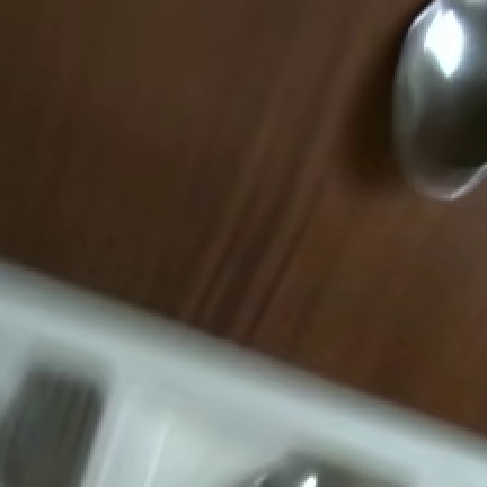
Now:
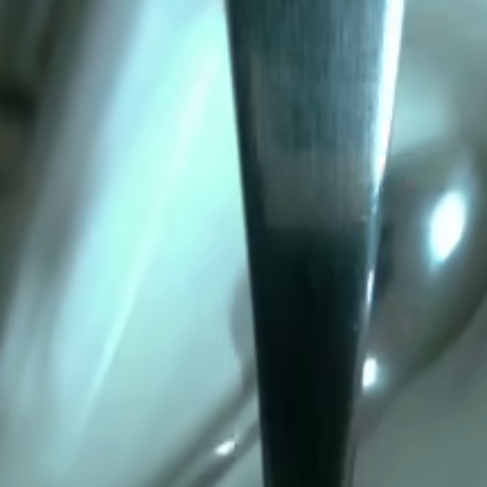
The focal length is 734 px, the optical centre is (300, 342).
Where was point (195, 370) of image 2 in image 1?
out of view
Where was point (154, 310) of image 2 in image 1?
out of view
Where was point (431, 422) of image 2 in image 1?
out of view
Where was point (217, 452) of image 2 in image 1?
out of view
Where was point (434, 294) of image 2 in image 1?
out of view
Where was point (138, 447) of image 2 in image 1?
out of view
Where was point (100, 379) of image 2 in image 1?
out of view
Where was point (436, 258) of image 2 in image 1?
out of view
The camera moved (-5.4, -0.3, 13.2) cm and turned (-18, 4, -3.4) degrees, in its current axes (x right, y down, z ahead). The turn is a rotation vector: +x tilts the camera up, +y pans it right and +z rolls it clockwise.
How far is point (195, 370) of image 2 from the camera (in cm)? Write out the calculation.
Same point in image 1: out of view, so can't triangulate
Depth ≈ 19.0 cm
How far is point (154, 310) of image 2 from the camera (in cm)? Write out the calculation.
Same point in image 1: out of view, so can't triangulate
Depth ≈ 17.9 cm
